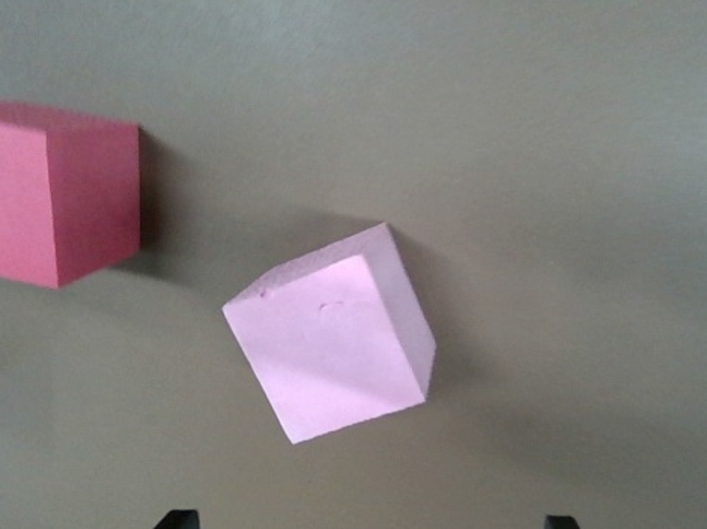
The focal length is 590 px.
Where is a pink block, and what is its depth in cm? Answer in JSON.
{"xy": [331, 349], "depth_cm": 22.2}
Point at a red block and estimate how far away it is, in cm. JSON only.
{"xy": [30, 188], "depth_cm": 21.1}
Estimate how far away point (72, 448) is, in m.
0.33
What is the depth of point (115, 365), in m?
0.30
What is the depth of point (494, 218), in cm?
25.5
